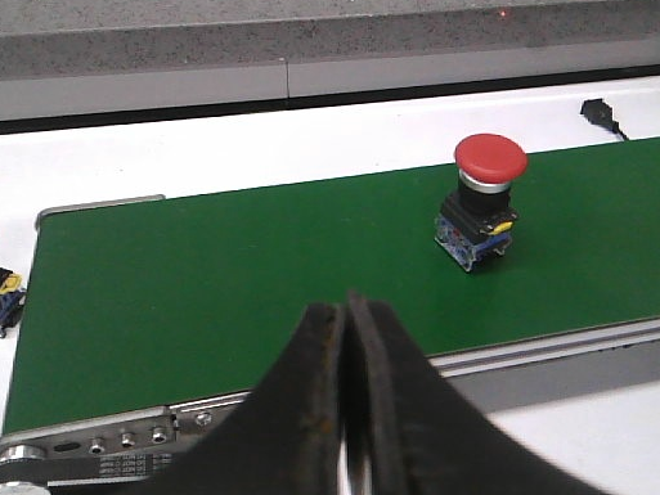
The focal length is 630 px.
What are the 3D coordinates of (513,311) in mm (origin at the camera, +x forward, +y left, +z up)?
(351, -101, -35)

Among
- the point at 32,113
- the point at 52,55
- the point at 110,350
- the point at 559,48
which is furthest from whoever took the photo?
the point at 559,48

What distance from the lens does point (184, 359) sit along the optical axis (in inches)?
13.09

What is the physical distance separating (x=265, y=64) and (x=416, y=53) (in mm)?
140

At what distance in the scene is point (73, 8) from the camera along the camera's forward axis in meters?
0.53

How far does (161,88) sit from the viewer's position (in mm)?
566

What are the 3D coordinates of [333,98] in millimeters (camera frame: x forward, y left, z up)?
(606, -4, 145)

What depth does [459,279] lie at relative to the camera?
0.37 m

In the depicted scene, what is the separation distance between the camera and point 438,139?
0.57 meters

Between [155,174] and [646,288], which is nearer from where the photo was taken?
[646,288]

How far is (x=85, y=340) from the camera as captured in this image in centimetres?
34.0

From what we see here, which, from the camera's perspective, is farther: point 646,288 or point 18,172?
point 18,172

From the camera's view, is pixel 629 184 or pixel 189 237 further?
pixel 629 184

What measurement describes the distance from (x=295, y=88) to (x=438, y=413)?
0.54 m

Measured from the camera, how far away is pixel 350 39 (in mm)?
549

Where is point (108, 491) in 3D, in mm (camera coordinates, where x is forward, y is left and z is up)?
(310, 104, -114)

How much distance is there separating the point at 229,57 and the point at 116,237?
0.23m

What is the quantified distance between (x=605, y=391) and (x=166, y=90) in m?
0.43

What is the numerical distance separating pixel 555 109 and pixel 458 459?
593 millimetres

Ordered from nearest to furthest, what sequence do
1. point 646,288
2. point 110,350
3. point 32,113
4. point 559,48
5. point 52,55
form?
1. point 110,350
2. point 646,288
3. point 52,55
4. point 32,113
5. point 559,48

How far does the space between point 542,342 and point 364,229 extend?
124 mm

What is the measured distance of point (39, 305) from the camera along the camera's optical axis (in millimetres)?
355

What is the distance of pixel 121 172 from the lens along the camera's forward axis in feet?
1.75
